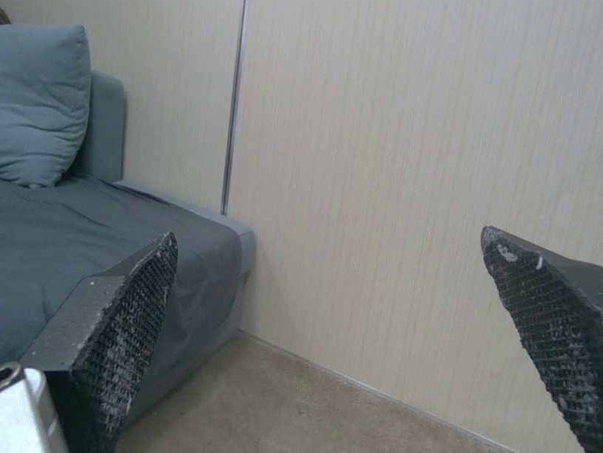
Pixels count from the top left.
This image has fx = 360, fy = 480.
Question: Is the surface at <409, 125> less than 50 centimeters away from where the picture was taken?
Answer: no

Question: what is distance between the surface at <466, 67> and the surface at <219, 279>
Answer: about 74.8 centimeters

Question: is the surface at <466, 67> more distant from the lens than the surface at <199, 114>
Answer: no

